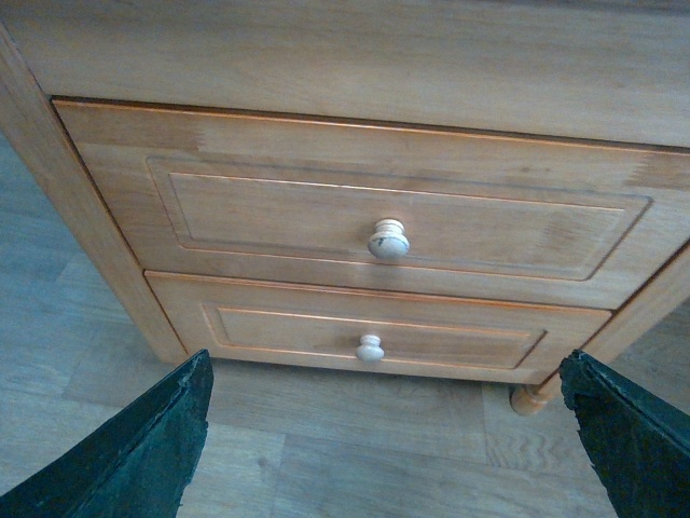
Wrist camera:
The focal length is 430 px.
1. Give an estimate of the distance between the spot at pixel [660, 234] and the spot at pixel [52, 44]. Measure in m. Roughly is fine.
around 0.34 meters
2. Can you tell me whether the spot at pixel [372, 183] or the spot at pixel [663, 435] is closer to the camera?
the spot at pixel [663, 435]
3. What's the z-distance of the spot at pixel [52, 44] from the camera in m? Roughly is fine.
around 0.19 meters
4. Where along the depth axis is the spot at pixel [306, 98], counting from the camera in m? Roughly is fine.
around 0.21 meters
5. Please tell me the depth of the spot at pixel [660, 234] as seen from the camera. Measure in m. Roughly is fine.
around 0.26 meters
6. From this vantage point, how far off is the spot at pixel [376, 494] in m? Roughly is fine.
around 0.47 meters
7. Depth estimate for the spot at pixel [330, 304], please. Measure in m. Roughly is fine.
around 0.35 meters
